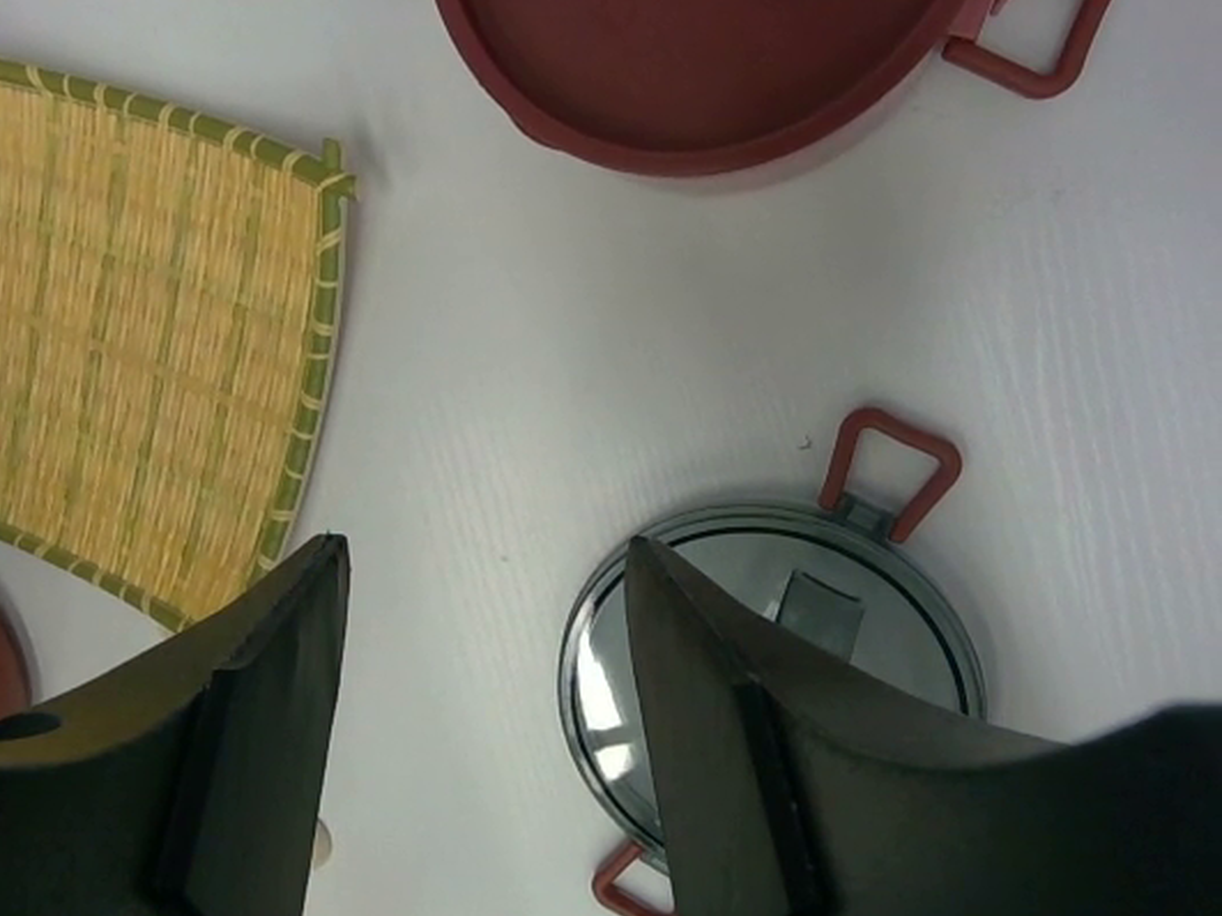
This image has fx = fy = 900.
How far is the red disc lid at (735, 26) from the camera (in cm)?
22.6
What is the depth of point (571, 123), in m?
0.24
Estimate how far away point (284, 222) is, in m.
0.34
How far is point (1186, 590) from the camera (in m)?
0.27
